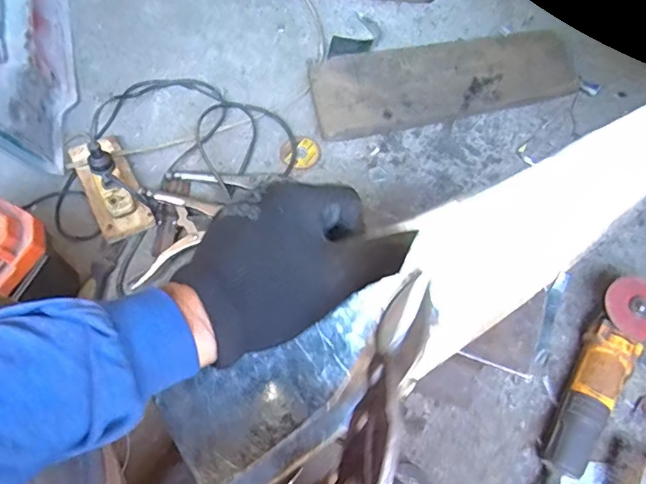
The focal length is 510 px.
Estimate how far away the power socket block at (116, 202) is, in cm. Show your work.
Opposite edges: (84, 143), (125, 238)
True size ≈ 17.2 cm
Apparent size = √((125 − 84)² + (238 − 143)²) = 103 px
Distance from the camera = focal length × true size ÷ apparent size = 510 × 17.2 ÷ 103 = 85.2 cm
